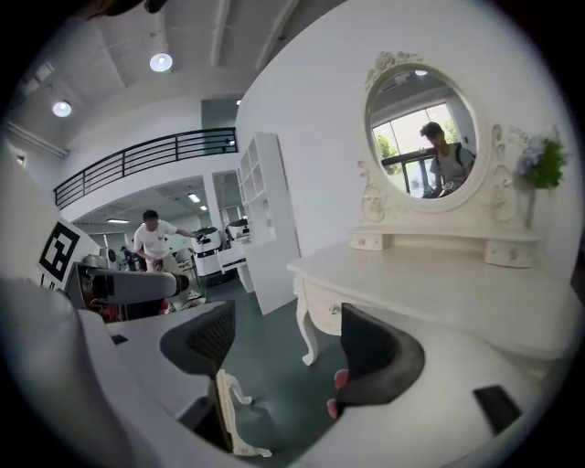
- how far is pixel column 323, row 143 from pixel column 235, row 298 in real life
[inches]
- 80 in or so.
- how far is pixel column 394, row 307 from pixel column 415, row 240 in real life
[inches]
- 15 in or so.
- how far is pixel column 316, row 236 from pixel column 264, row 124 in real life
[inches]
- 63 in or so.
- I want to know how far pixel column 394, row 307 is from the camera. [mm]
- 235 mm, roughly.
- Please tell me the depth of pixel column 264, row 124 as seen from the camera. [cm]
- 150 cm, roughly.
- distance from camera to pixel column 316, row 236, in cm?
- Somewhere near 116 cm.
